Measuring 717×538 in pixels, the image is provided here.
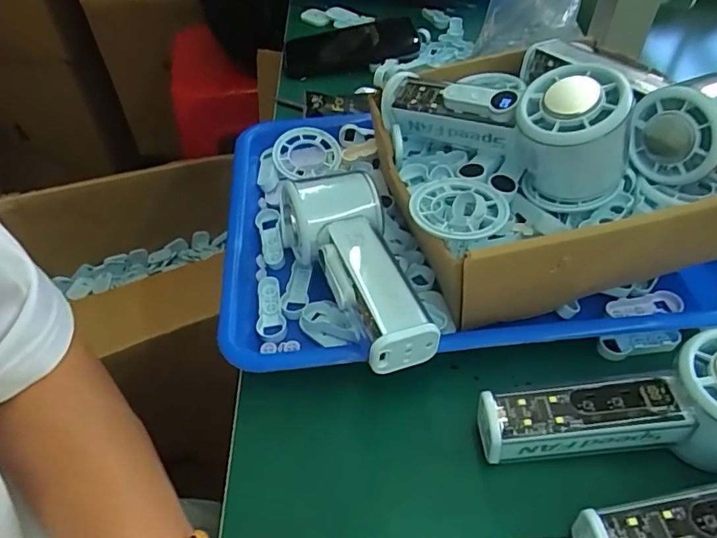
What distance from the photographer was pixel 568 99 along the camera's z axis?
275mm

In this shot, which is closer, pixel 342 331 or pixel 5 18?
pixel 342 331

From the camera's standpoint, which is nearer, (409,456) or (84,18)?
(409,456)

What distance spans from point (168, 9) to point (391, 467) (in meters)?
1.100

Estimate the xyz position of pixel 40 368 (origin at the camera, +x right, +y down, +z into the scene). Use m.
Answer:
(-0.165, 0.051, 0.273)

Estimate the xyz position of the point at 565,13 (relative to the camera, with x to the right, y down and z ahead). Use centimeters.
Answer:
(16.3, -20.2, 41.6)

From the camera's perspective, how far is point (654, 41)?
2.847 ft

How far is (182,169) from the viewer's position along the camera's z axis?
2.759ft

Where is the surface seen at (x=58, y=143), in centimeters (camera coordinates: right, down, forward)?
(-79.0, -33.1, 138.9)

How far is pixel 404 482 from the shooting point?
0.958 feet

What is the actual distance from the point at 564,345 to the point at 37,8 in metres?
1.332

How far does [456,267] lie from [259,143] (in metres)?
0.244

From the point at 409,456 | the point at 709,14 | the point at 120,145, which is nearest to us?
the point at 409,456

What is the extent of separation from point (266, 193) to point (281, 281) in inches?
3.79

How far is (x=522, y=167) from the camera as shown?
1.101 feet

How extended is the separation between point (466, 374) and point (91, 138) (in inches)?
53.92

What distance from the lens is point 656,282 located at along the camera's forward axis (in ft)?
1.141

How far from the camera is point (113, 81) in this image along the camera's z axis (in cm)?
129.0

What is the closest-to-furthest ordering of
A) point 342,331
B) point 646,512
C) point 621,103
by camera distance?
point 646,512 < point 621,103 < point 342,331

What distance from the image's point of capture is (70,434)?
26.2 centimetres

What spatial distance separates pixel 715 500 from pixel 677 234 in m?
0.137

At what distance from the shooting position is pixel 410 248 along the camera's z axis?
0.383 meters

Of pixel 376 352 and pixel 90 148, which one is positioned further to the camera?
pixel 90 148
